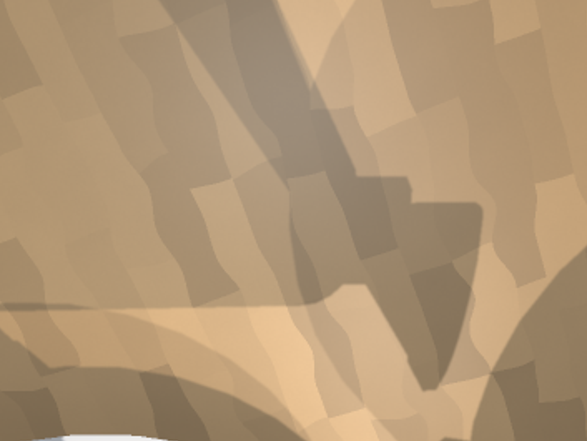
So is the spot at pixel <17, 313> further from the camera than 20 cm, would you say? (yes/no) Answer: No.
Determine the distance from the spot at pixel <241, 14> to the spot at pixel <17, 313>. Answer: distance from the spot at pixel <241, 14> to the spot at pixel <17, 313> is roughly 10.0 cm
Tell me if the spot at pixel <439, 40> is nearer to the camera than 20 cm. (yes/no) Answer: Yes.
how far apart the spot at pixel <202, 187> and the spot at pixel <586, 255> Answer: The vector from the spot at pixel <202, 187> to the spot at pixel <586, 255> has a length of 10.7 cm.
If you measured from the camera, how much farther would the spot at pixel <586, 255> be than the spot at pixel <241, 14>? Answer: The front-to-back separation from the spot at pixel <241, 14> back to the spot at pixel <586, 255> is 2.7 cm.
From the spot at pixel <253, 27>, how far is the spot at pixel <546, 275>? Answer: Measured in 3D, the distance from the spot at pixel <253, 27> to the spot at pixel <546, 275> is 10.4 cm.
How far off is the spot at pixel <546, 275> from whoever took this picture? Answer: Looking through the camera, the spot at pixel <546, 275> is about 16.4 cm away.
